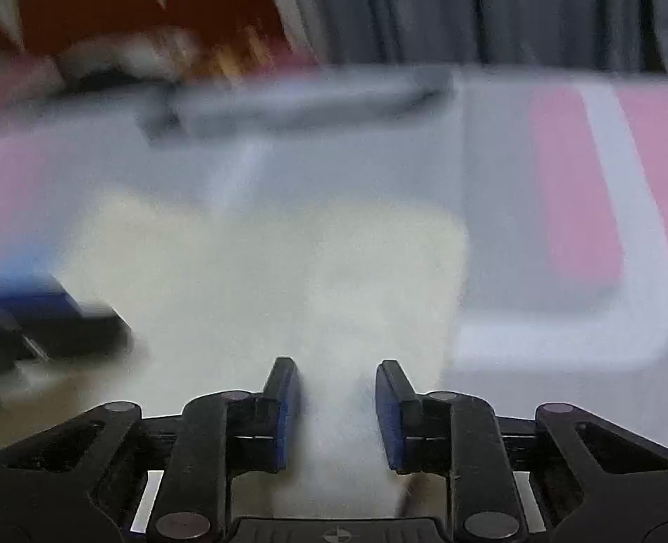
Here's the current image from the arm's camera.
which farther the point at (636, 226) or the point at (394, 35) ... the point at (394, 35)
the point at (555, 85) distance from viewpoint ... 30.4 centimeters
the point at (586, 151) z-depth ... 25.0 centimeters
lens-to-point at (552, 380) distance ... 16.9 centimeters
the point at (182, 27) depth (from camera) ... 126.8 centimeters
